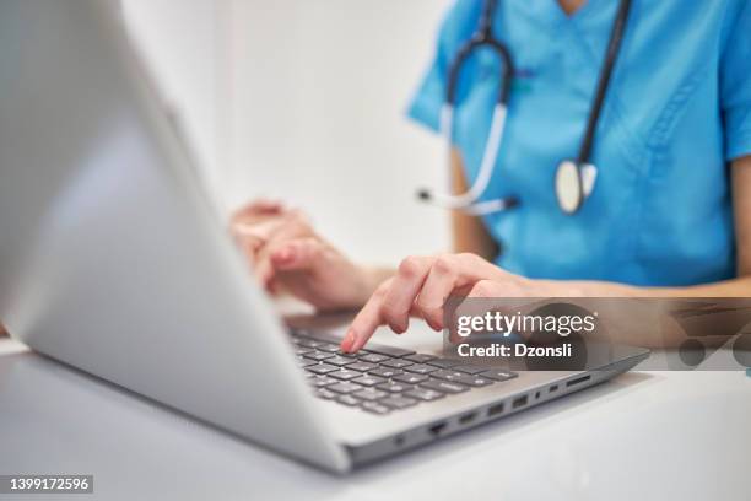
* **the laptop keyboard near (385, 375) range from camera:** 844 mm
